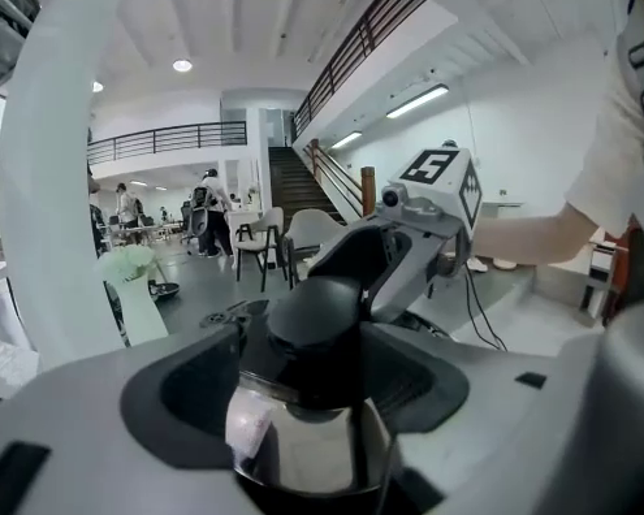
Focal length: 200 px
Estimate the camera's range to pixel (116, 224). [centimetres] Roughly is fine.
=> Approx. 345 centimetres
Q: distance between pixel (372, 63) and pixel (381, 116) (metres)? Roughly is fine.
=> Approx. 1.77 metres
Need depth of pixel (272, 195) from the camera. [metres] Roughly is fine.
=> Approx. 2.29 metres
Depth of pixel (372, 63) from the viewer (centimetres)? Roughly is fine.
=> Approx. 185 centimetres
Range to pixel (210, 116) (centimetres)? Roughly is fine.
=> Approx. 457 centimetres
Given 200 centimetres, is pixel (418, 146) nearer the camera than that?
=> No
